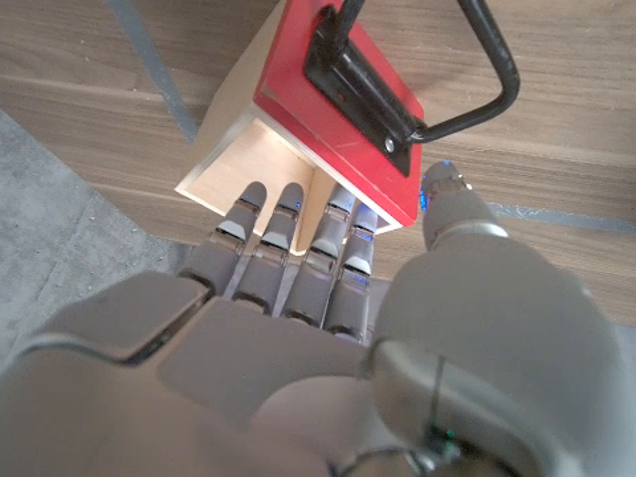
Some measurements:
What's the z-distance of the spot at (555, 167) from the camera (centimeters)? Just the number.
23.7

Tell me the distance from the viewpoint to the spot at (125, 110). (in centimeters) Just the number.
27.7

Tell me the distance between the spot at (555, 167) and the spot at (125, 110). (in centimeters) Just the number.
37.5

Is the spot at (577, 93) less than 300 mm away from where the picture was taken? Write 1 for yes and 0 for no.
1

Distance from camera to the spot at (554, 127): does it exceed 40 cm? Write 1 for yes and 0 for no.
0

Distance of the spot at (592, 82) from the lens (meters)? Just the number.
0.179

